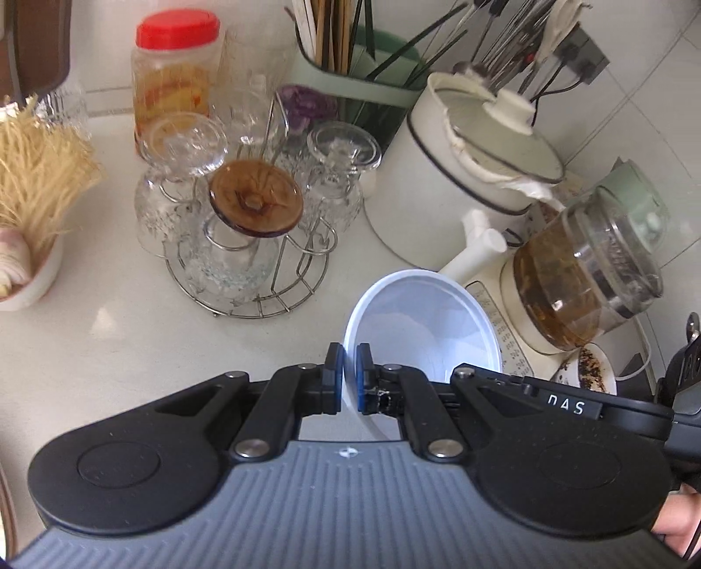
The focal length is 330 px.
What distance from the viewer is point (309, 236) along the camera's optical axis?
0.941ft

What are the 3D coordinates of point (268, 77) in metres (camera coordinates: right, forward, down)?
(-0.081, 0.277, -0.196)

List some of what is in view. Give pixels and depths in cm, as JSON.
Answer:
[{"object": "white bowl", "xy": [422, 324], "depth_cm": 21.6}, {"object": "desk", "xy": [109, 332], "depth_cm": 22.4}]

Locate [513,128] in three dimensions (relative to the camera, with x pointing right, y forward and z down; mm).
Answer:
(160, 270, -144)

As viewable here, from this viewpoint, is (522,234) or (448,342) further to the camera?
(522,234)

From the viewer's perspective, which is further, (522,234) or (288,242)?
(522,234)

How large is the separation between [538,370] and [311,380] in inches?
13.63

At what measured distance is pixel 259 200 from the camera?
0.184 meters

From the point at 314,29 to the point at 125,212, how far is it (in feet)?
0.871

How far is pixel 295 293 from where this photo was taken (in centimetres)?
31.1

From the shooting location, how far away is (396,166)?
0.328 m

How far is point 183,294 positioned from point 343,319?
0.155m

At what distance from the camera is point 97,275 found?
24.0 cm

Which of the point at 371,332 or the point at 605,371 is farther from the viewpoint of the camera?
the point at 605,371

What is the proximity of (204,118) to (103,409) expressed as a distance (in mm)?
240

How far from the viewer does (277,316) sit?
29.5cm

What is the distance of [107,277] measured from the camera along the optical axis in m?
0.245

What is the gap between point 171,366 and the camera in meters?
0.236
